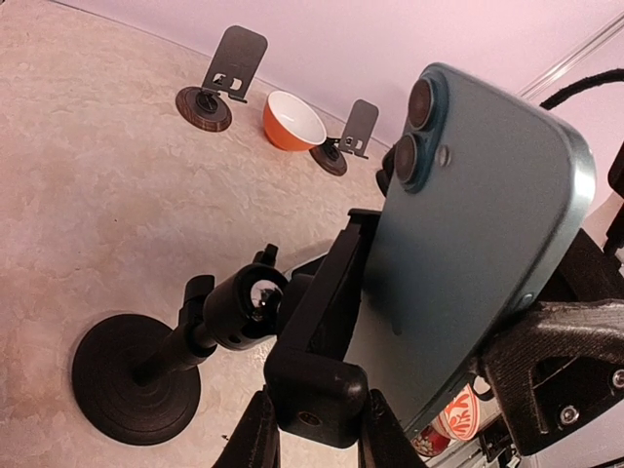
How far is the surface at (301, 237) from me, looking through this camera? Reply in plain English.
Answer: The depth at the surface at (301, 237) is 479mm.
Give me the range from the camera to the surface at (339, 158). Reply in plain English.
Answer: As far as I can tell, the surface at (339, 158) is 654mm from the camera.
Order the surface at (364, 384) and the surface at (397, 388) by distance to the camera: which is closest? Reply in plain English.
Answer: Weighing the surface at (364, 384) against the surface at (397, 388) for camera distance, the nearer is the surface at (364, 384).
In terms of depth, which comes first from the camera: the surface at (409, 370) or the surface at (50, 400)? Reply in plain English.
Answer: Between the surface at (50, 400) and the surface at (409, 370), the nearer to the camera turns out to be the surface at (409, 370).
